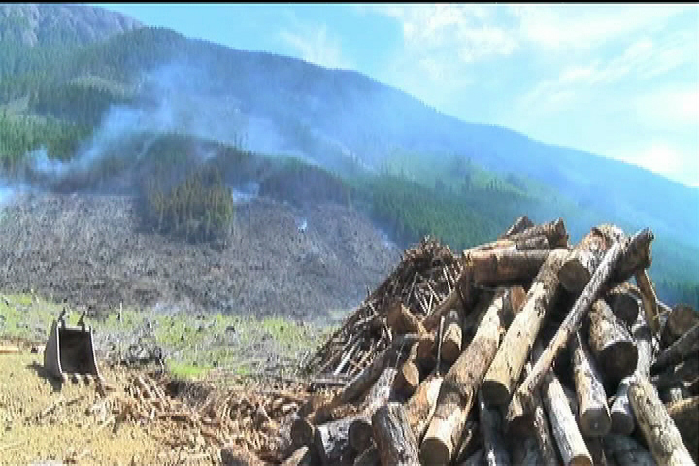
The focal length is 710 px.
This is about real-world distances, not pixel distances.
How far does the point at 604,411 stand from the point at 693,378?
55.0 inches

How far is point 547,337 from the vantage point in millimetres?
7137

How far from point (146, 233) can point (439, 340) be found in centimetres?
5245

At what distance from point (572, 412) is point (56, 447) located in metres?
7.19

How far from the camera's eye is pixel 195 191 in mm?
65688

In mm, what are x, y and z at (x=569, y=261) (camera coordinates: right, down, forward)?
(2236, 291, 7199)

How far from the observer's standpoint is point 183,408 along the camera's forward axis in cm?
1311

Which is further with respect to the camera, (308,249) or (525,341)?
(308,249)

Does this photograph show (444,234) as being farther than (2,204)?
Yes

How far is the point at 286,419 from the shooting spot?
10.2m

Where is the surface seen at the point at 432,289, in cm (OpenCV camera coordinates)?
(176, 120, 1499)

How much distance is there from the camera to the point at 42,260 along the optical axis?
4572 centimetres

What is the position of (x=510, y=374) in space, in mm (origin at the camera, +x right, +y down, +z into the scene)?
(1381, 1214, 6086)

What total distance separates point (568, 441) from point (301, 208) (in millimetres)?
66552

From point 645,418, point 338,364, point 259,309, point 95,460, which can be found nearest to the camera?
point 645,418

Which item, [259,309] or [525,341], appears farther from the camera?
[259,309]

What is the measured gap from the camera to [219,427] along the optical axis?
11742 mm

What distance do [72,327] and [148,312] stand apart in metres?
26.1

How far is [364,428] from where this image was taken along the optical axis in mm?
6430

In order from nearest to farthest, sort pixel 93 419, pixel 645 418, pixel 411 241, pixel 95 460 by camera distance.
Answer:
pixel 645 418 → pixel 95 460 → pixel 93 419 → pixel 411 241

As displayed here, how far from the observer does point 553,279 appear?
7.34 m

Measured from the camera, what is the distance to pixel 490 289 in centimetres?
825

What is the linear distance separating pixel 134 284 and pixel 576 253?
4143cm
